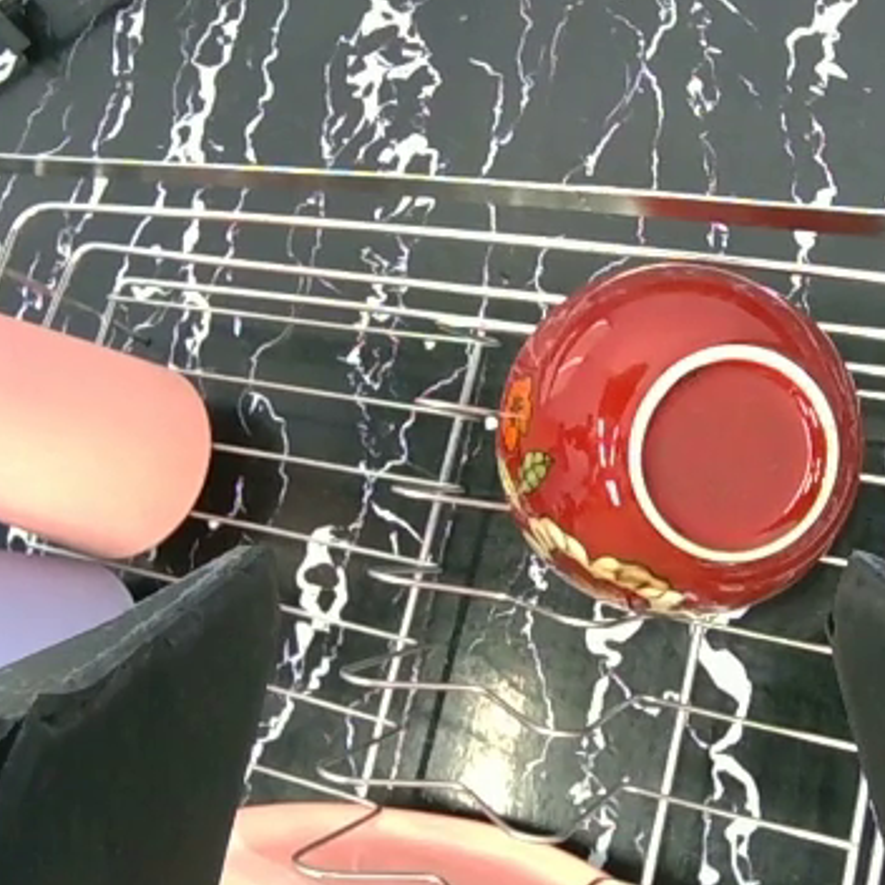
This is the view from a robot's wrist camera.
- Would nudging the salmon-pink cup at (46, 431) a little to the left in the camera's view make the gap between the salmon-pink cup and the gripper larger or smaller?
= larger
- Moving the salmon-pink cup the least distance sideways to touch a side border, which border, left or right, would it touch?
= left
